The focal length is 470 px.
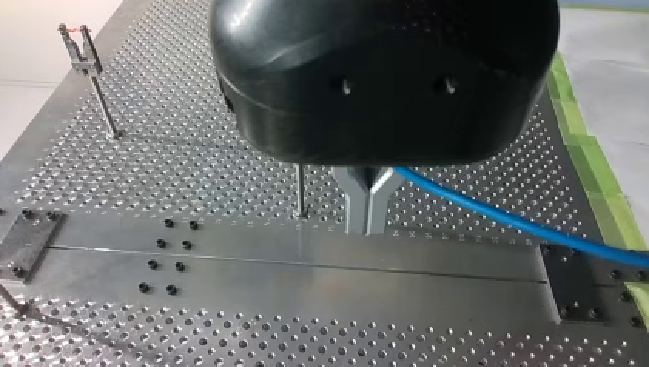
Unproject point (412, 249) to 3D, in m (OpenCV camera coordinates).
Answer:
(0.105, 0.078, 0.558)

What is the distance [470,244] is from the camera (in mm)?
565

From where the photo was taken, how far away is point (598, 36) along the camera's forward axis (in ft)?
3.043

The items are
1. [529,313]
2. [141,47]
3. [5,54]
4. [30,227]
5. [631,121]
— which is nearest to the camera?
[529,313]

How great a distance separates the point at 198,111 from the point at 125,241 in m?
0.251

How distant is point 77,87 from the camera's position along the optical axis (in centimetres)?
76.3

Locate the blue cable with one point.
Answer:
[498, 212]

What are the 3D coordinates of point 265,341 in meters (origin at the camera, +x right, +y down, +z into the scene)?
(-0.059, 0.160, 0.474)

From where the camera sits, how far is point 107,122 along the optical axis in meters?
0.664

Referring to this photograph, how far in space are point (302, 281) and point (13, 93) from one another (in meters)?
1.884

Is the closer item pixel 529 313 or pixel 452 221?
pixel 529 313

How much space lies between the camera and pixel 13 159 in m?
0.646

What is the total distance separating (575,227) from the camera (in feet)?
1.919

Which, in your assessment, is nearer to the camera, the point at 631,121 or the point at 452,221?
the point at 452,221

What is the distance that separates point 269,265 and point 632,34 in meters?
0.884

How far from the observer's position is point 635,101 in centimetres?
78.1

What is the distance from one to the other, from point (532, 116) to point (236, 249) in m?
0.504

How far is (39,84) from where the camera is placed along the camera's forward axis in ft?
6.307
